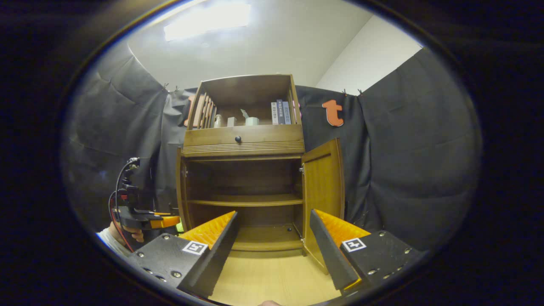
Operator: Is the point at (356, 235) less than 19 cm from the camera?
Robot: Yep
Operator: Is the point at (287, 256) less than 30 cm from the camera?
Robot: Nope
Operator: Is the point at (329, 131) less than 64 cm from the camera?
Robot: Nope
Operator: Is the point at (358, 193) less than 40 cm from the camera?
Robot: Nope
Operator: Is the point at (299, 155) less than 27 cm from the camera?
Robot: Nope
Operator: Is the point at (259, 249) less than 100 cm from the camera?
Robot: Yep
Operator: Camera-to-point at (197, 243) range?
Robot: 6.5 cm
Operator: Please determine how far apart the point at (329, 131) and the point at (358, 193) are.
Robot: 54.0 cm
